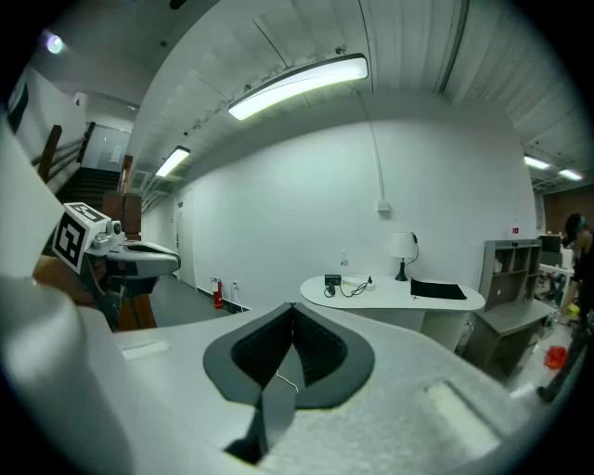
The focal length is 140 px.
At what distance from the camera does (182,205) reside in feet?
8.476

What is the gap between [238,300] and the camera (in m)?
1.787

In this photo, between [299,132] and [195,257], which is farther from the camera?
[195,257]

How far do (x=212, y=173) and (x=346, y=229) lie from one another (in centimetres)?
225.6

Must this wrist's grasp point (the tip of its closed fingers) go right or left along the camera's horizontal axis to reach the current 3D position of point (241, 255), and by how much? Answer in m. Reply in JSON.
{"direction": "left", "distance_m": 0.686}

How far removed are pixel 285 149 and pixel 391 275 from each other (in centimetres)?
162.7

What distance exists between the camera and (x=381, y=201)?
39.57 inches

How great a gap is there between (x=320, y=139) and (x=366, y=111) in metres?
0.554

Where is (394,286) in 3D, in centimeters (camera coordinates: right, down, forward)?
(66.3, 34.0, 79.7)

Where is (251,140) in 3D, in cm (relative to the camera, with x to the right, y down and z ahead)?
(-61.0, -129.5, 165.1)

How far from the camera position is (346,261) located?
105.1cm

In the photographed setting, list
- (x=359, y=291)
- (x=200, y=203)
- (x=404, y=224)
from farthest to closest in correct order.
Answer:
1. (x=200, y=203)
2. (x=404, y=224)
3. (x=359, y=291)

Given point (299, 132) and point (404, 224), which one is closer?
point (404, 224)

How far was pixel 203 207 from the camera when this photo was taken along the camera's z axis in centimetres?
213.7

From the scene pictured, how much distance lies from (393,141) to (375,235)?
0.865m

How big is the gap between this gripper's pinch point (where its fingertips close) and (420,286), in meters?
1.069

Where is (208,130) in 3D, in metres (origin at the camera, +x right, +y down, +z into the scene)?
(-1.297, -1.562, 1.589)

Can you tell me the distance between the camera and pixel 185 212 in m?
2.496

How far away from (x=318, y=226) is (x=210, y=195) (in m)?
1.877

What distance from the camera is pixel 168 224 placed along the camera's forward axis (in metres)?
3.027

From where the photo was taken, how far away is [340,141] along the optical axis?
116.3cm

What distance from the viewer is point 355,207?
1.134 meters

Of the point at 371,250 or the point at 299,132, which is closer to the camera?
the point at 371,250

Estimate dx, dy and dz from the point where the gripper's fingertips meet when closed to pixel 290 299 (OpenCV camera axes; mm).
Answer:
(-56, 631, 1321)

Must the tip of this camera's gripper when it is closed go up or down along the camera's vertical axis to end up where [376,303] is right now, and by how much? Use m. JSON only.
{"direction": "down", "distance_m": 0.296}

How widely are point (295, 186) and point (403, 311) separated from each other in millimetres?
1321

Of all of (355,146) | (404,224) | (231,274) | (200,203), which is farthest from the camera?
(200,203)
